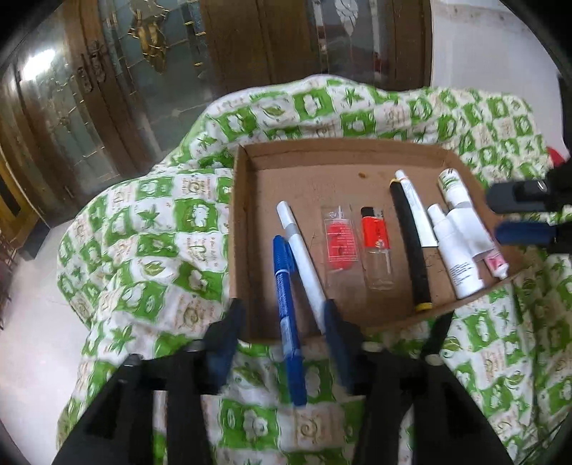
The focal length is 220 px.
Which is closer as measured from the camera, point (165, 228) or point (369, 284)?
point (369, 284)

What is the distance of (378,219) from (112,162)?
58.32 inches

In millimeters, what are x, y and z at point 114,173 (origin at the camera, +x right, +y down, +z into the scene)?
(-1083, -469, 1046)

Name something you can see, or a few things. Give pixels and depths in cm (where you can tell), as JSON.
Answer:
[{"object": "pink tube", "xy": [495, 265]}, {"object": "blue pen", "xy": [286, 304], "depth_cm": 13.3}, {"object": "clear packet", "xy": [340, 243]}, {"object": "quilt", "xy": [143, 250], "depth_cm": 17.8}, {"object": "black marker", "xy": [409, 247], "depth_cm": 17.8}, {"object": "white tube", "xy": [415, 211], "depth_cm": 19.7}]

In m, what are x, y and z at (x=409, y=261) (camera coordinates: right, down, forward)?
(0.113, 0.014, 0.174)

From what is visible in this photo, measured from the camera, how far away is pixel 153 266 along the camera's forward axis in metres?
0.167

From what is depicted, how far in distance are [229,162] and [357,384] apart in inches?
10.61

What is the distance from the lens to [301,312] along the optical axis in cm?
16.1

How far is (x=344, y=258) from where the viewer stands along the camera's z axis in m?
0.171

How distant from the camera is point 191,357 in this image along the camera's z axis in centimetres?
6.9

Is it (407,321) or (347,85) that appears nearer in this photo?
(407,321)

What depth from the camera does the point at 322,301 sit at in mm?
153

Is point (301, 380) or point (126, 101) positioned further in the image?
point (126, 101)

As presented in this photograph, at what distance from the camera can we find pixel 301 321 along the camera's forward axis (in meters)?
0.158

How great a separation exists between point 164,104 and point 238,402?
3.867 feet

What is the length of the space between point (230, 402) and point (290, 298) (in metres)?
0.084

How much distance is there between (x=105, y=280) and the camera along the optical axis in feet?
0.673

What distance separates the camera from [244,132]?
0.782 ft
